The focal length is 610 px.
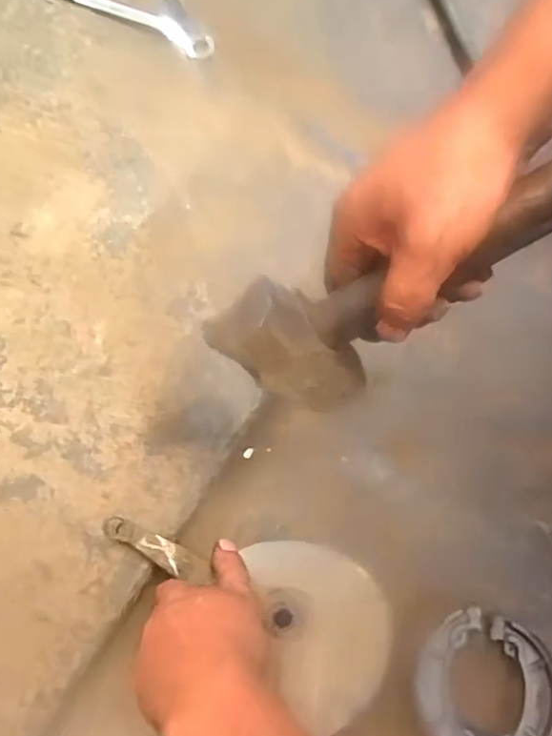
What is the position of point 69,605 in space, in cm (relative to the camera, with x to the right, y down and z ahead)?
(-16.2, 19.0, 48.4)

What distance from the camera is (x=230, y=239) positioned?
598mm

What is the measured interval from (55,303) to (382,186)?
0.382 meters

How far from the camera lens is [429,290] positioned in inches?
11.83

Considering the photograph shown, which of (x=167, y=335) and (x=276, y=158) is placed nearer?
(x=167, y=335)

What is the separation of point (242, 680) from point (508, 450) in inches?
13.10

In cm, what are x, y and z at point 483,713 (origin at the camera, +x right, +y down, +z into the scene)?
(17.2, 28.6, 46.9)

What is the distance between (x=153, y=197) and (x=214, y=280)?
109 mm

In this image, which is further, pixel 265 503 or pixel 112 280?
pixel 112 280

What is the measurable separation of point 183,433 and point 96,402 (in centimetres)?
8.2

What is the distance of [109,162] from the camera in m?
0.641

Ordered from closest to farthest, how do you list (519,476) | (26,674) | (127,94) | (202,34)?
(26,674)
(519,476)
(127,94)
(202,34)

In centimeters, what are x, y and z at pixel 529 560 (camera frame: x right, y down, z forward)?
(22.7, 17.3, 51.4)

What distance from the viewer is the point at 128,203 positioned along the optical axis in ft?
2.036

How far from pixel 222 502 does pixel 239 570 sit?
0.315 ft

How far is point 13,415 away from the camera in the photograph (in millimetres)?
548

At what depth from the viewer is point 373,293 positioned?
0.341 m

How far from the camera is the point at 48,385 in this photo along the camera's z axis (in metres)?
0.557

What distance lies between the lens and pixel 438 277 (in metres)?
0.299

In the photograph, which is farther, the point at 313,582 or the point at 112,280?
the point at 112,280

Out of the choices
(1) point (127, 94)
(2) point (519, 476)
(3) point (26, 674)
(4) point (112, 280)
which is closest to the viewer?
(3) point (26, 674)

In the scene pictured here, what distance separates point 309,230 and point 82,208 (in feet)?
0.728

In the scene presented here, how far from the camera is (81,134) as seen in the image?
2.160 ft
